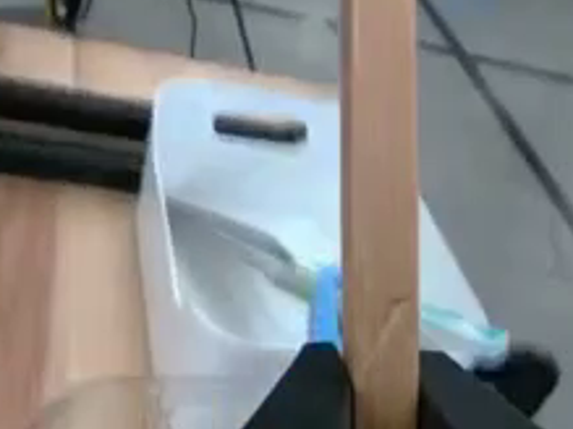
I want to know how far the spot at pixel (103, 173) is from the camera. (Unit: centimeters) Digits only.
50.5
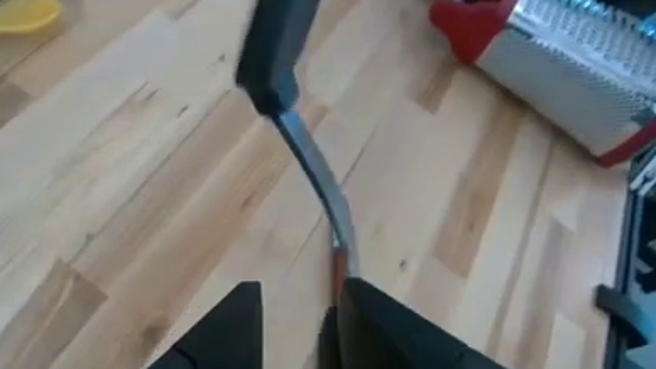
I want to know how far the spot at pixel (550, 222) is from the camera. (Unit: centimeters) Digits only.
56.0
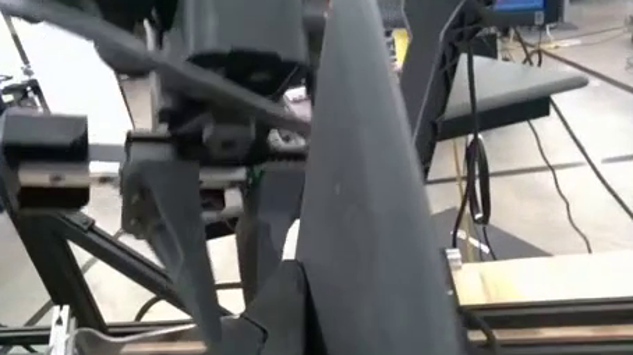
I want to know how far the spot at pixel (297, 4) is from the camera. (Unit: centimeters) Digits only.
18.3
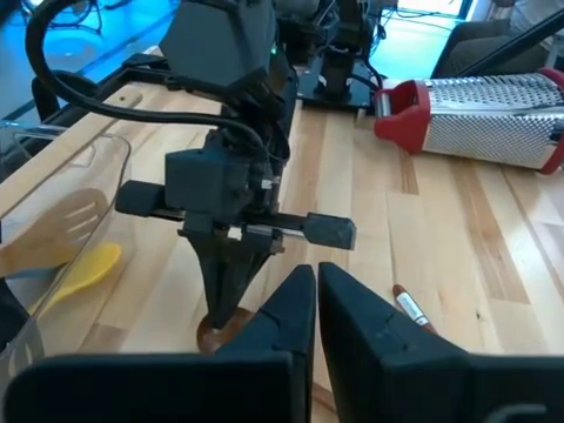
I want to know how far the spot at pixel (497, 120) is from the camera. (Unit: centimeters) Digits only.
49.8
